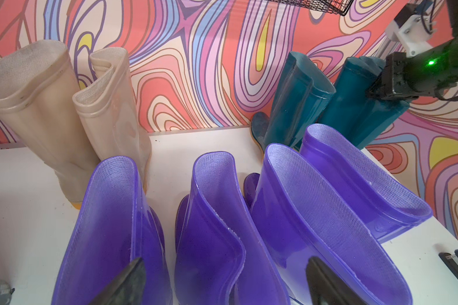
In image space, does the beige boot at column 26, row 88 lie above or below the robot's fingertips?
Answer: above
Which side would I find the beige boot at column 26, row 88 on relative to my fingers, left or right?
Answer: left
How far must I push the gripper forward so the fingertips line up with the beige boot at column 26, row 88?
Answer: 0.181 meters
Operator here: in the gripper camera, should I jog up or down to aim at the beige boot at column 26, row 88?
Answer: up
